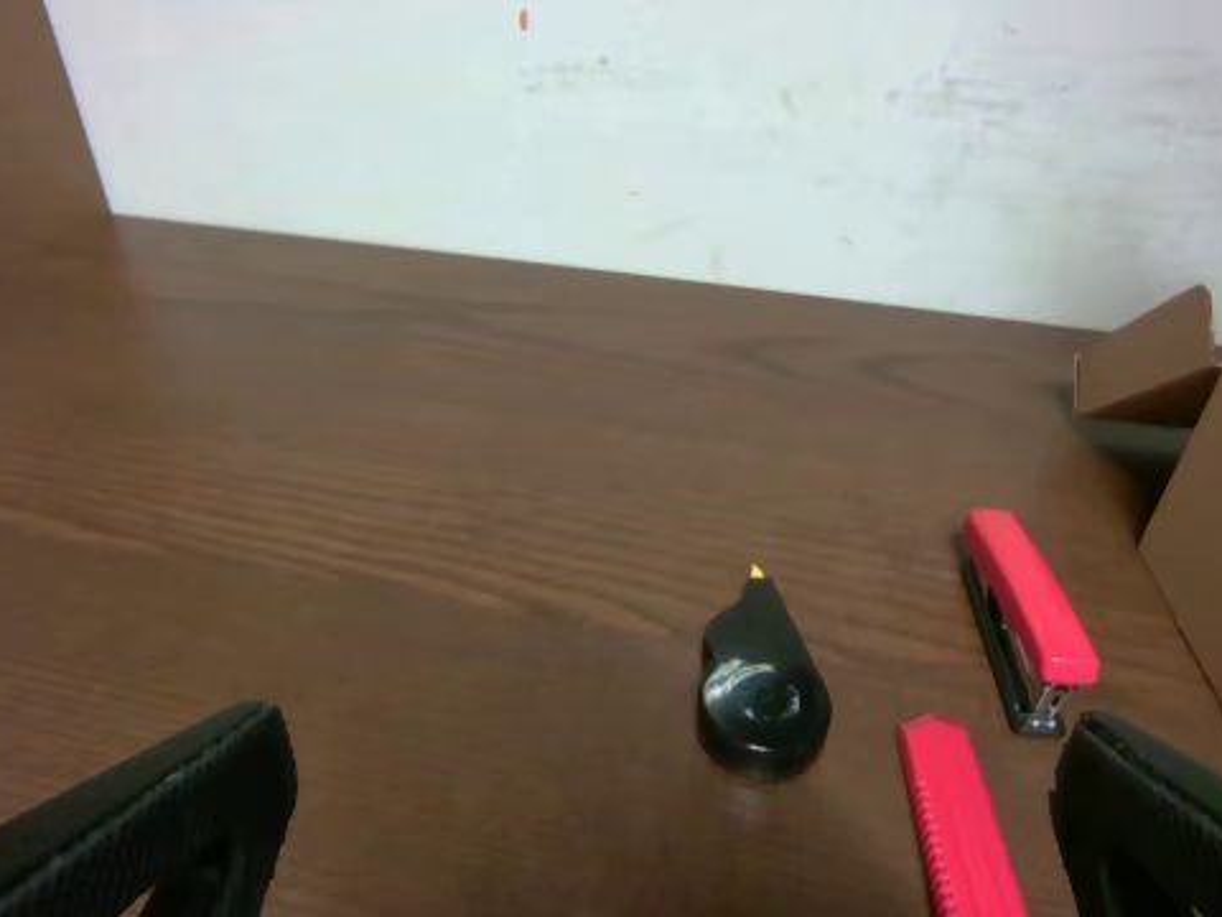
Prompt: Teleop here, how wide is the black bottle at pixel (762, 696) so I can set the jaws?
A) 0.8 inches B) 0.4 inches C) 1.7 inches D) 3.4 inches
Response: C)

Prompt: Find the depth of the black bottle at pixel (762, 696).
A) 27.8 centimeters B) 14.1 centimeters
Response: A)

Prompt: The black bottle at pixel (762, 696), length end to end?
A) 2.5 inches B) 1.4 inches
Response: A)

